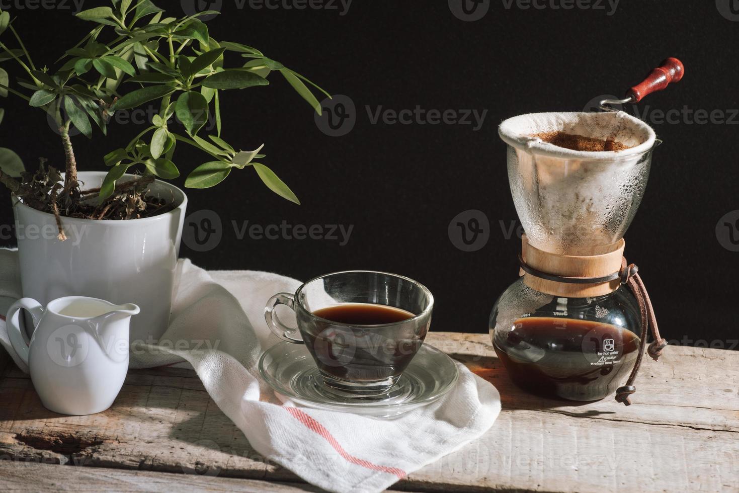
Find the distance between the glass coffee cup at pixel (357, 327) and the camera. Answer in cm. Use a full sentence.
Relative to the camera, the glass coffee cup at pixel (357, 327) sits at a depth of 84.8 centimeters.

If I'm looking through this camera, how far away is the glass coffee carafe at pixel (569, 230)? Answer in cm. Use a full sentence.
The camera sees the glass coffee carafe at pixel (569, 230) at a depth of 87.5 centimeters.

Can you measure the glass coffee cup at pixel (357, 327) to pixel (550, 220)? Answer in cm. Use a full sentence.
The 3D distance between the glass coffee cup at pixel (357, 327) and pixel (550, 220) comes to 16.0 centimeters.

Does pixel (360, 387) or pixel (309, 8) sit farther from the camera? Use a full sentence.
Between pixel (360, 387) and pixel (309, 8), the more distant from the lens is pixel (309, 8).

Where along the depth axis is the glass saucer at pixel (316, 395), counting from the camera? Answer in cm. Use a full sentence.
From the look of it, the glass saucer at pixel (316, 395) is 88.8 centimeters from the camera.

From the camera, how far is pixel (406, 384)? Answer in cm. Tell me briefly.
The camera is separated from pixel (406, 384) by 91.3 centimeters.

